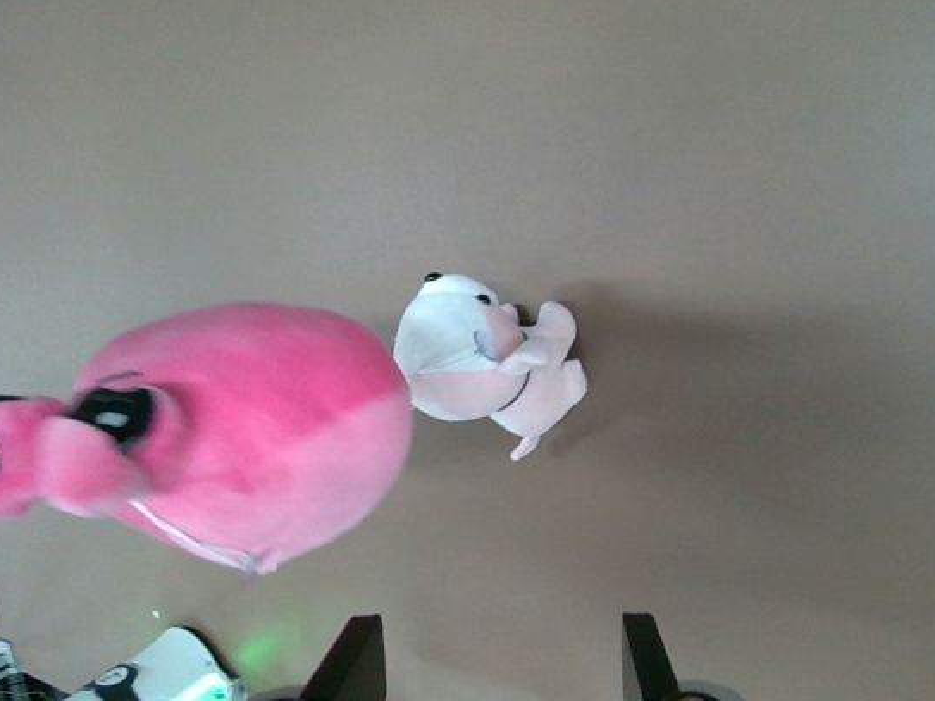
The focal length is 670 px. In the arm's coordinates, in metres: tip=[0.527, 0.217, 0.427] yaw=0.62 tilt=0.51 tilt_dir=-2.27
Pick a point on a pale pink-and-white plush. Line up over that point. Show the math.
Pale pink-and-white plush: at (489, 355)
Where the gripper would land: (784, 360)
Offset right in the image: about -0.183 m
Offset up in the image: about 0.014 m
Image right, in the arm's axes = (cos(yaw), sin(yaw)) = (cos(0.62), sin(0.62)) = (0.814, 0.581)
Image up, in the arm's axes = (-sin(yaw), cos(yaw)) = (-0.581, 0.814)
Move = offset right * image right + offset up * image up = -0.183 * (0.814, 0.581) + 0.014 * (-0.581, 0.814) = (-0.157, -0.095) m
New position = tip + move = (0.527, 0.217) + (-0.157, -0.095) = (0.370, 0.122) m
Distance to move = sqrt((-0.157)^2 + (-0.095)^2) = 0.184 m
Lined up before moving (within 0.02 m)? 0.184 >= 0.02, so no
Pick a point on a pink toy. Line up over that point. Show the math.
Pink toy: at (248, 424)
Where the gripper would land: (784, 360)
Offset right in the image: about -0.191 m
Offset up in the image: about 0.012 m (measured parallel to the ground, though from here the point appears below the landing spot)
Image right, in the arm's axes = (cos(yaw), sin(yaw)) = (cos(0.62), sin(0.62)) = (0.814, 0.581)
Image up, in the arm's axes = (-sin(yaw), cos(yaw)) = (-0.581, 0.814)
Move = offset right * image right + offset up * image up = -0.191 * (0.814, 0.581) + 0.012 * (-0.581, 0.814) = (-0.162, -0.101) m
New position = tip + move = (0.527, 0.217) + (-0.162, -0.101) = (0.365, 0.116) m
Distance to move = sqrt((-0.162)^2 + (-0.101)^2) = 0.191 m
Lined up before moving (within 0.02 m)? 0.191 >= 0.02, so no
